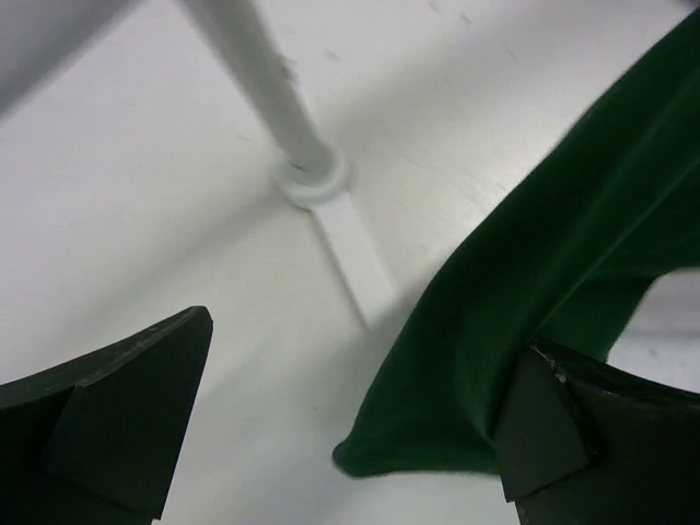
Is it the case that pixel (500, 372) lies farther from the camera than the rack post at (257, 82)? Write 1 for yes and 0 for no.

0

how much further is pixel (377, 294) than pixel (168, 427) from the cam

18.8 cm

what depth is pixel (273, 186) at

34.1 cm

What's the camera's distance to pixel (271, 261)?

33.7 cm

